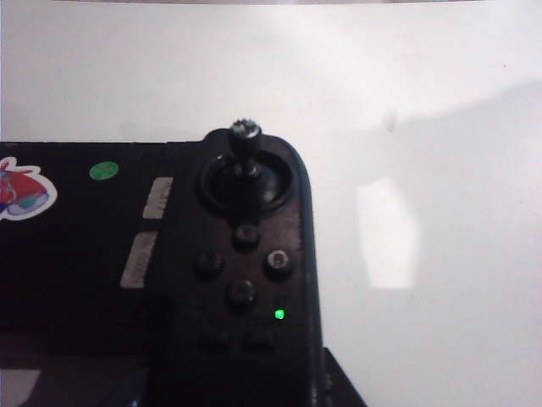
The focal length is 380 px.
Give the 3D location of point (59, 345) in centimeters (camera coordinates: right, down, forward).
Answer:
(-5.6, 3.7, 10.1)

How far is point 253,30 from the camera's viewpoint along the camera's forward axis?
0.23 meters

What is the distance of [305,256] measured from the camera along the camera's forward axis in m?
0.09

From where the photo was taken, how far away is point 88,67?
0.21m

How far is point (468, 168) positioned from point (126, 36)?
7.89 inches

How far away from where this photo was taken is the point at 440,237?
0.15 metres

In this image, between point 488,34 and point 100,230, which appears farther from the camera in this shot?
point 488,34

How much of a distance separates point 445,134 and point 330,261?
8.9cm

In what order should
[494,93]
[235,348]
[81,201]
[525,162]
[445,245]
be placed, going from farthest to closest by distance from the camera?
[494,93] > [525,162] > [445,245] > [81,201] > [235,348]

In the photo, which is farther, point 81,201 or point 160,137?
point 160,137

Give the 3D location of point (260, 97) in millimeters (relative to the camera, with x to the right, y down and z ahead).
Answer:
(-8, -53, 197)

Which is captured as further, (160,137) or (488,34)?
(488,34)

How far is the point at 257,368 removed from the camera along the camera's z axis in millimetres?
76

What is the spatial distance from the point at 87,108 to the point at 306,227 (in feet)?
0.49

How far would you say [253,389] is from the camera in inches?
2.89

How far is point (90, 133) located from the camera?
18.2cm

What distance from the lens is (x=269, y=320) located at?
0.08 m

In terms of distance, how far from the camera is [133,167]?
13.4 cm

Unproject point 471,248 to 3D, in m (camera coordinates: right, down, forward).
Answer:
(0.074, 0.017, 0.147)

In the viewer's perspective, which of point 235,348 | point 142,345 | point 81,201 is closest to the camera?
point 235,348

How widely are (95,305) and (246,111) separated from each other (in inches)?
4.73

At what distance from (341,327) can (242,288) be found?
0.06 metres

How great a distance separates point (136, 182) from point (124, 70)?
10.9 centimetres
